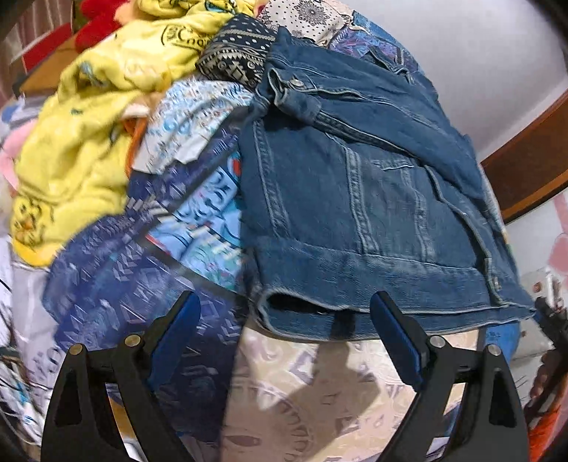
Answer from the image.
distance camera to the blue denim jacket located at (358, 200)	17.5 centimetres
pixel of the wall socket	wall socket not found
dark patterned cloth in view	YES
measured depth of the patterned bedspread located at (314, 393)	11.1 centimetres
